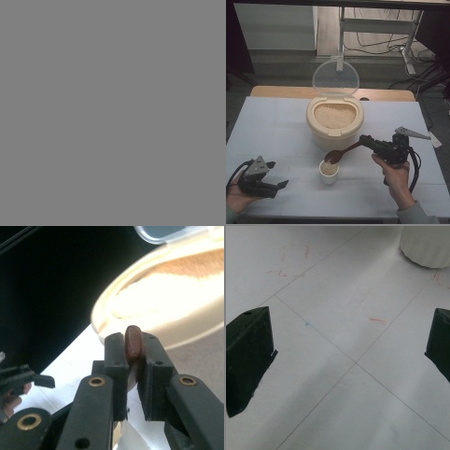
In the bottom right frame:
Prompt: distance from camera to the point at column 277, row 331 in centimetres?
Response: 16.0 centimeters.

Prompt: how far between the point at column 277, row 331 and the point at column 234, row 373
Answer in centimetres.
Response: 9.0 centimeters.

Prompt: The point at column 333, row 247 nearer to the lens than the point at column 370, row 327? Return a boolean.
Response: False

